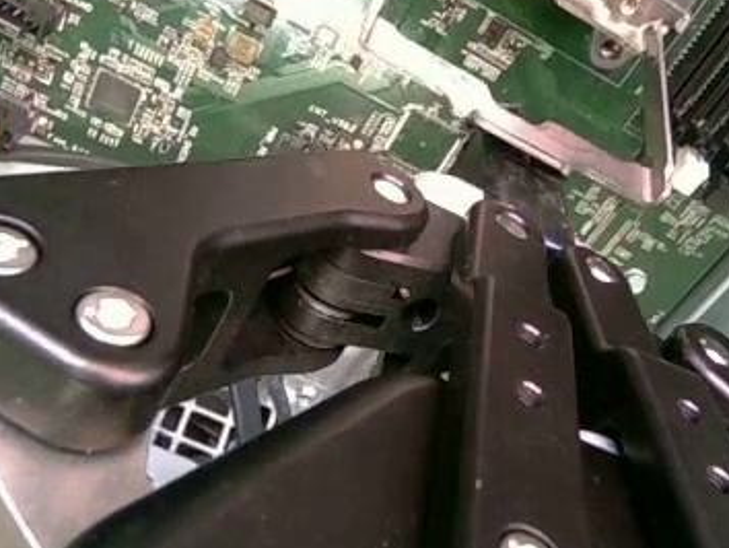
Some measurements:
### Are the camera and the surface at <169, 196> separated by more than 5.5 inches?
no

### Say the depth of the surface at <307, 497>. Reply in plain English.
The surface at <307, 497> has a depth from the camera of 2.7 inches.

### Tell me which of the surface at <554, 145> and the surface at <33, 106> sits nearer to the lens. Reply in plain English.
For the surface at <554, 145> versus the surface at <33, 106>, closer to the camera is the surface at <554, 145>.

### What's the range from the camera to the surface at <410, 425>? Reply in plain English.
The camera is separated from the surface at <410, 425> by 3.3 inches.

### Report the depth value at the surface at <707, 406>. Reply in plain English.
The camera sees the surface at <707, 406> at a depth of 3.8 inches.

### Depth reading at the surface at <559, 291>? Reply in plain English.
From the lens, the surface at <559, 291> is about 4.8 inches away.

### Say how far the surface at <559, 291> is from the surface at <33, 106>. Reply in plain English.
The segment joining the surface at <559, 291> and the surface at <33, 106> has a length of 6.0 inches.

